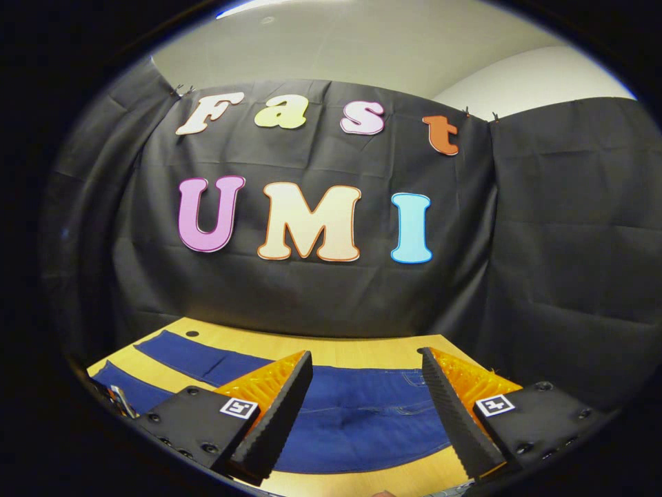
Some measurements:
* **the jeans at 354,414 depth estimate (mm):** 346
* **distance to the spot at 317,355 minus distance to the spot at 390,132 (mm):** -141
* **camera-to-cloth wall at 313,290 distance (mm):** 760
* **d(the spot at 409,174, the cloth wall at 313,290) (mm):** 618
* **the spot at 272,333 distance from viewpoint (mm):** 787
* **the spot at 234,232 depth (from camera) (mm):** 738
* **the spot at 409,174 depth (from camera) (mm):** 781
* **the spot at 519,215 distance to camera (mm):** 693
